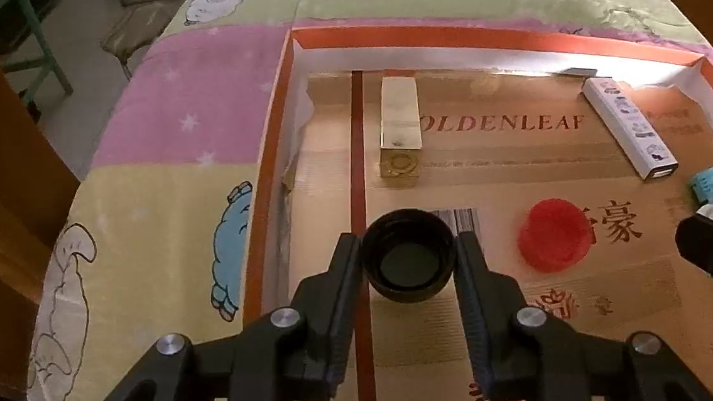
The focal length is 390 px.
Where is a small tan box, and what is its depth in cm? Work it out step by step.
Position in the image: (401, 117)
Edges: (381, 126), (420, 127)
Apparent span = √((420 - 381)² + (127 - 126)²) = 39 px
True span ≈ 1.7 cm
Distance from the camera = focal length · true span / apparent span = 390 · 1.7 / 39 = 17.0 cm
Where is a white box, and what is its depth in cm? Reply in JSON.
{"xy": [653, 160], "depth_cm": 17.7}
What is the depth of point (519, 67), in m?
0.228
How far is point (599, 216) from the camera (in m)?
0.168
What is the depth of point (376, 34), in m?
0.205
